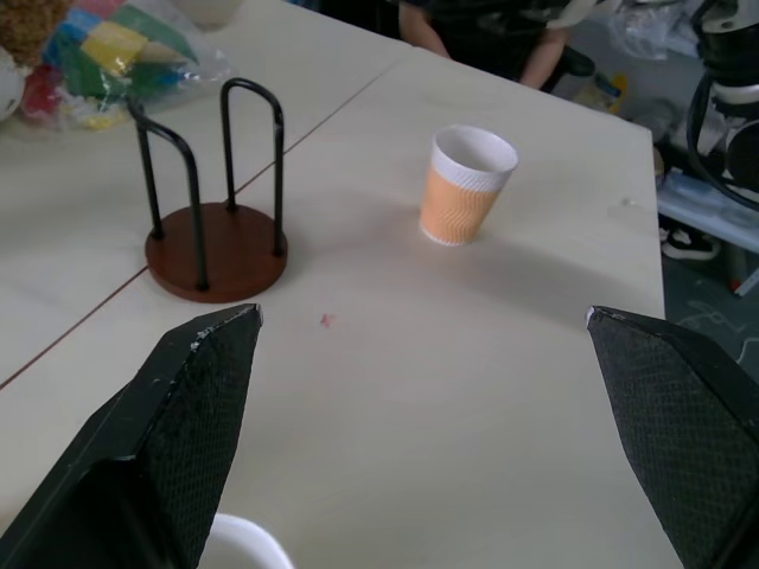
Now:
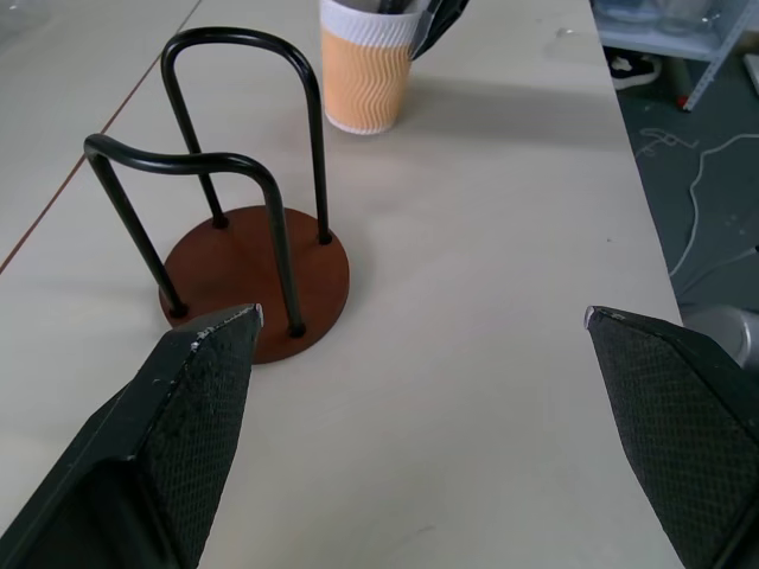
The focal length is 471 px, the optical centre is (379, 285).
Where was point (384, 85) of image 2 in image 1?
[472, 213]
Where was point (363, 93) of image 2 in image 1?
[454, 214]
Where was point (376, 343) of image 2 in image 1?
[415, 409]
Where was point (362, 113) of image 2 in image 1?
[448, 228]
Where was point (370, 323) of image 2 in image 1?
[414, 391]
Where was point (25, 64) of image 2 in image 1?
[204, 123]
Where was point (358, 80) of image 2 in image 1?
[454, 204]
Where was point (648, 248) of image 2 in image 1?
hidden
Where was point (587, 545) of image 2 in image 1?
out of view
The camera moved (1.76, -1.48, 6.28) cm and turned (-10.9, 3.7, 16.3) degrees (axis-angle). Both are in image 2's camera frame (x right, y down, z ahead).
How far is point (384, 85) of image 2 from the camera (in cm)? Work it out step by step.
Same point in image 1: (472, 213)
Lens distortion: small
Without the rotation = (472, 213) rotated by (10.9, -3.7, -16.3) degrees = (407, 99)
Parallax in x = 407 - 384 = 23 px
Pixels from centre = 407 - 379 = 28 px
Depth = (focal length * move right - pixels from centre * move ahead) / parallax = (471 * 1.76 - 28 * 6.28) / 23 = (828.96 - 175.84) / 23 = 653.12 / 23 = 28.4 cm
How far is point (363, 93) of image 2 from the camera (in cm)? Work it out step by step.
Same point in image 1: (454, 214)
Lens distortion: small
Without the rotation = (454, 214) rotated by (10.9, -3.7, -16.3) degrees = (390, 105)
Parallax in x = 390 - 363 = 27 px
Pixels from centre = 390 - 379 = 11 px
Depth = (focal length * move right - pixels from centre * move ahead) / parallax = (471 * 1.76 - 11 * 6.28) / 27 = (828.96 - 69.08) / 27 = 759.88 / 27 = 28.1 cm
